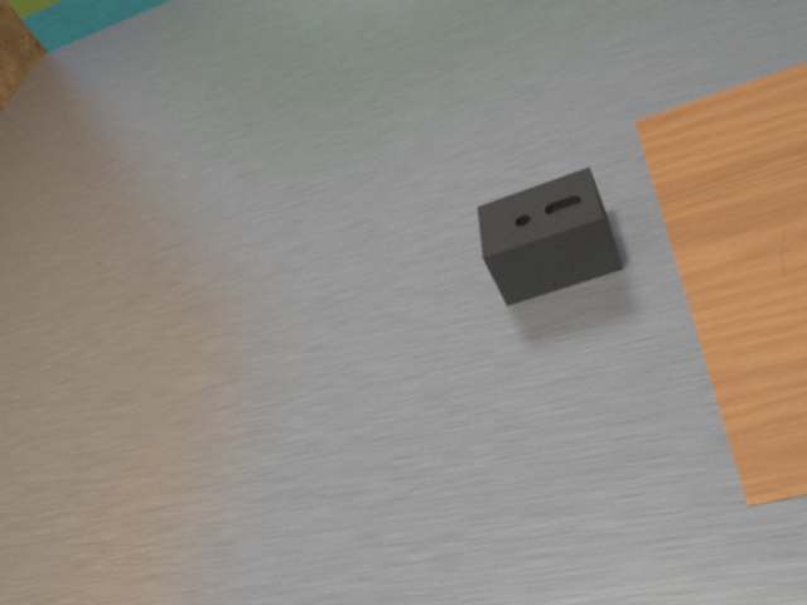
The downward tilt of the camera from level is 38°.
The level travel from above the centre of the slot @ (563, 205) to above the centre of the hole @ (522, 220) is 23 millimetres.
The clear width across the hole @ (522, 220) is 9 millimetres.
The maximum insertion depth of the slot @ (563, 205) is 6 millimetres.
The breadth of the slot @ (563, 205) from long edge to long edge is 10 millimetres.
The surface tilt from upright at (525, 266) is 0°.
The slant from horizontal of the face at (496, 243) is 0°.
